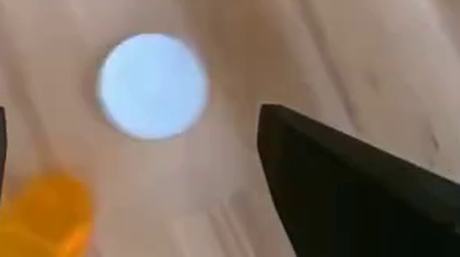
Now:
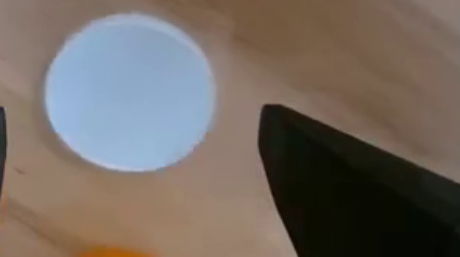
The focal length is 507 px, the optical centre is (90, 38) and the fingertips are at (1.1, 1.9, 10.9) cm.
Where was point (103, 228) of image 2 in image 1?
[74, 159]
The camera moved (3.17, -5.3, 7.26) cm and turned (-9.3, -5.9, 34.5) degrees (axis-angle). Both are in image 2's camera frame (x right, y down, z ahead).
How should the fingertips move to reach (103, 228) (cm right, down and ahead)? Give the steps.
Same point in image 1: (74, 159)
Lens distortion: small
With the camera's turn undone = (74, 159) rotated by (9.3, 5.9, -34.5) degrees = (170, 53)
Parallax in y = 53 - 228 = -175 px
Pixels from centre = 53 - 38 = 15 px
Depth = (focal length * move down - pixels from centre * move ahead) / parallax = (507 * (-5.3) - 15 * 7.26) / (-175) = (-2687.1 - 108.9) / (-175) = -2796 / (-175) = 16.0 cm
Right of the camera = (x - centre x) * depth / focal length = (103 - 90) * 16.0 / 507 = 0.4 cm
Down from the camera = (y - centre y) * depth / focal length = (228 - 38) * 16.0 / 507 = 6.0 cm
From the fingertips = (right, down, depth) - fingertips = (0.4, 6.0, 16.0) - (1.1, 1.9, 10.9) = (-0.7, 4.1, 5.1) cm
Between the fingers? no
